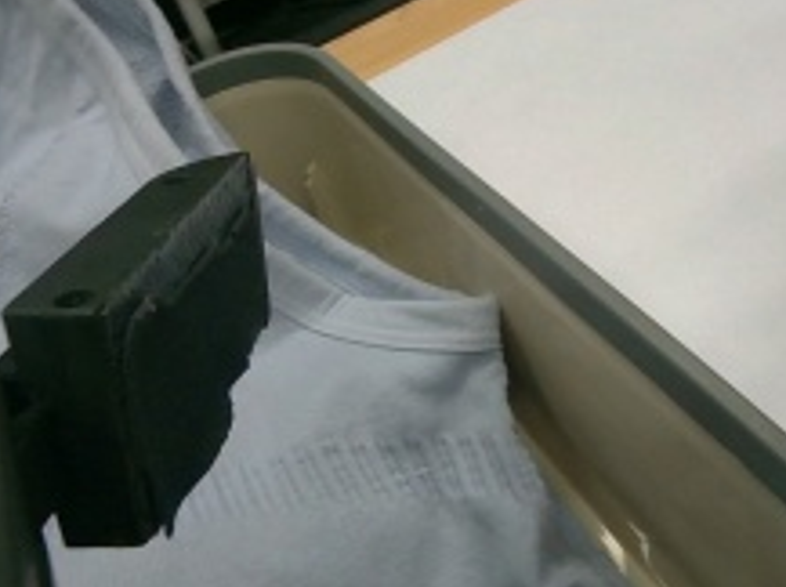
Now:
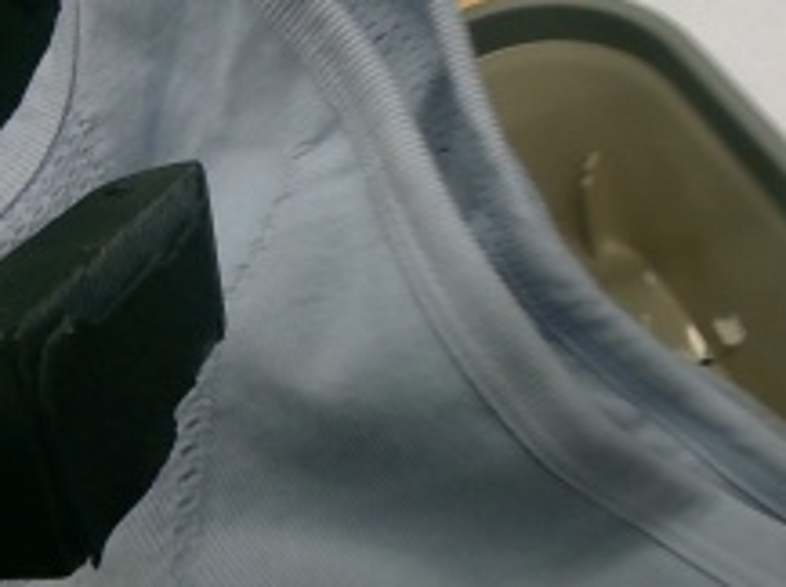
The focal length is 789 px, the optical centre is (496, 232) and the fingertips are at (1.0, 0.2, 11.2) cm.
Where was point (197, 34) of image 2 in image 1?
[15, 63]
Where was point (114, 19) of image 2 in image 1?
out of view
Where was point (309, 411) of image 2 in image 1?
[62, 236]
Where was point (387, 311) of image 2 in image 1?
[119, 186]
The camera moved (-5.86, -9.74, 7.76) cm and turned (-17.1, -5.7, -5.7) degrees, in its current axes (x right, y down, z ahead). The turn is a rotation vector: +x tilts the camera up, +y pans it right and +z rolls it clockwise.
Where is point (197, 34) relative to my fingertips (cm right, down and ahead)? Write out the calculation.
Match in image 1: (15, 63)
Lens distortion: small
With the camera's turn undone = (15, 63) rotated by (17.1, 5.7, 5.7) degrees = (98, -239)
Shift in y = -239 − 34 = -273 px
Pixels from centre = -239 − 232 = -471 px
Depth = (focal length × move down − pixels from centre × move ahead) ÷ shift = (789 × (-9.74) − (-471) × 7.76) ÷ (-273) = (-7684.86 − (-3654.96)) ÷ (-273) = -4029.9 ÷ (-273) = 14.8 cm
Right of the camera = (x − centre x) × depth ÷ focal length = (197 − 496) × 14.8 ÷ 789 = -5.6 cm
Down from the camera = (y − centre y) × depth ÷ focal length = (34 − 232) × 14.8 ÷ 789 = -3.7 cm
Offset = (right, down, depth) − fingertips = (-5.6, -3.7, 14.8) − (1.0, 0.2, 11.2) = (-6.6, -3.9, 3.6) cm
Between the fingers? no
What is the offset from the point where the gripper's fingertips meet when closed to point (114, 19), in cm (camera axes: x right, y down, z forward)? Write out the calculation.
Match in image 1: out of view, so can't triangulate
Depth by eye ≈ 14.2 cm
Right of the camera = (x − centre x) × depth ÷ focal length = (114 − 496) × 14.2 ÷ 789 = -6.9 cm
Down from the camera = (y − centre y) × depth ÷ focal length = (19 − 232) × 14.2 ÷ 789 = -3.8 cm
Offset = (right, down, depth) − fingertips = (-6.9, -3.8, 14.2) − (1.0, 0.2, 11.2) = (-7.9, -4.0, 3.0) cm
Between the fingers? no
